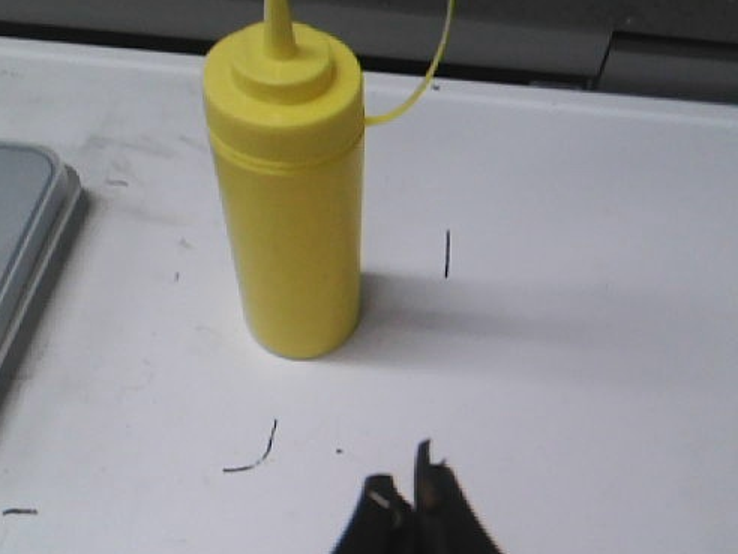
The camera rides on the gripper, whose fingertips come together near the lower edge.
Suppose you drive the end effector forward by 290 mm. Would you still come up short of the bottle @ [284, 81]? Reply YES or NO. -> NO
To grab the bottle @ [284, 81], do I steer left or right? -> left
